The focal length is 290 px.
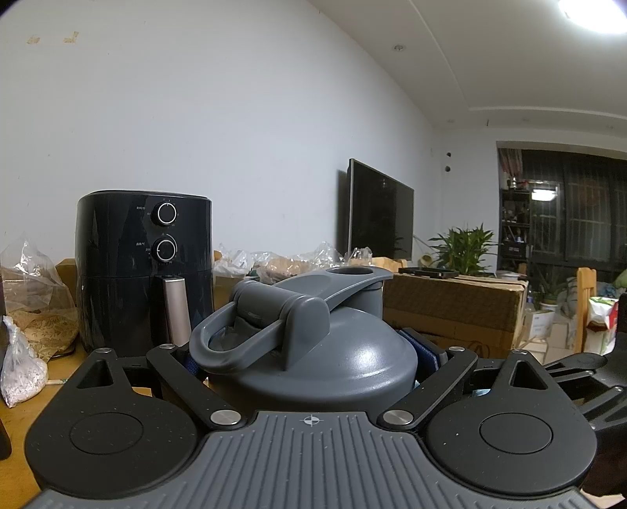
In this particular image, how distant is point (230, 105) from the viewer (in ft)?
3.221

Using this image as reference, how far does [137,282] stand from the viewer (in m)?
0.388

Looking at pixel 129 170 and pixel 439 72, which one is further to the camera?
pixel 439 72

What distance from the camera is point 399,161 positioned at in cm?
216.5

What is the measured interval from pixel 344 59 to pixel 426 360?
194.8cm

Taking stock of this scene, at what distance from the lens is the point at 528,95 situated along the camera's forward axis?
1.792 m

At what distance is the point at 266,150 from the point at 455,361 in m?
1.209

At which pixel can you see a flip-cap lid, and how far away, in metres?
(313, 352), 0.091 metres

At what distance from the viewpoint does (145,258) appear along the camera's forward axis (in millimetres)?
395

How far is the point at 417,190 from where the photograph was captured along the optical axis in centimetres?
252.7

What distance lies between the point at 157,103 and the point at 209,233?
0.611 metres

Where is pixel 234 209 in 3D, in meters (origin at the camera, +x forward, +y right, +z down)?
(1.071, -0.289, -0.207)

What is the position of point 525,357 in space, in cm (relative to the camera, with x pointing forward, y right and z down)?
(8.1, 7.7, 3.4)

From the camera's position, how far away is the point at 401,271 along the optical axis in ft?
1.641

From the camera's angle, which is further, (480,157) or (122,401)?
(480,157)

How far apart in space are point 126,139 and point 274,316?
0.917 m

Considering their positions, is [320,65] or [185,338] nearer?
[185,338]

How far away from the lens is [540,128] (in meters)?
2.294
